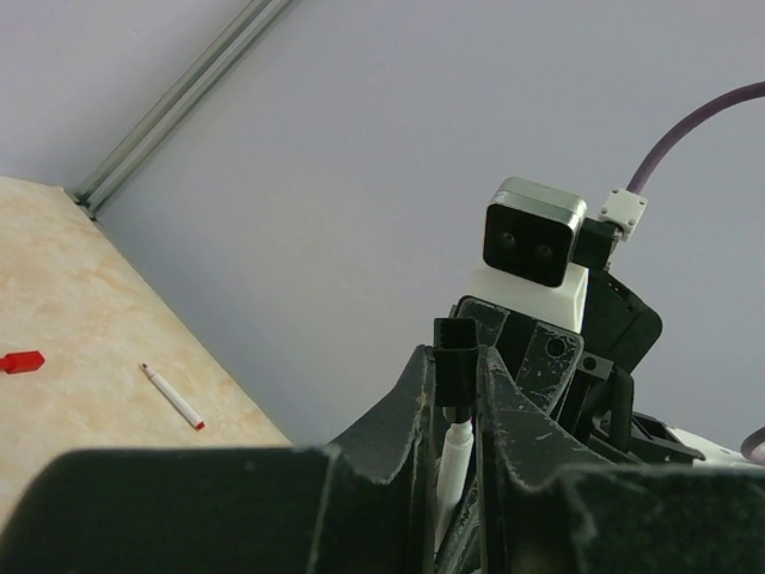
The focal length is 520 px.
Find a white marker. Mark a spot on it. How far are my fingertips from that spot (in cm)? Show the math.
Where the fingertips would meet: pixel (456, 354), depth ≈ 14.9 cm
White marker: pixel (154, 376), depth ≈ 51.8 cm
Ahead = object depth - fingertip depth = 51.8 - 14.9 = 36.9 cm
Right of the fingertips ≈ -30.5 cm
Down from the fingertips ≈ 7.0 cm
Distance = √(ahead² + right² + down²) = √(36.9² + (-30.5)² + 7.0²) = 48.4 cm
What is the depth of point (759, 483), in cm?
3.2
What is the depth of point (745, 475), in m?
0.033
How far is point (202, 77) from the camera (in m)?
0.694
